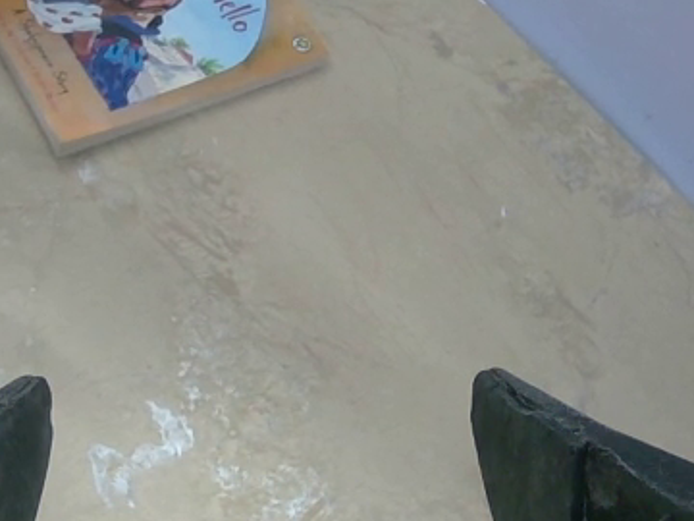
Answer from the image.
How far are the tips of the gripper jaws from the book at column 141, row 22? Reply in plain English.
Distance from the fingertips to the book at column 141, row 22: 0.383 m.
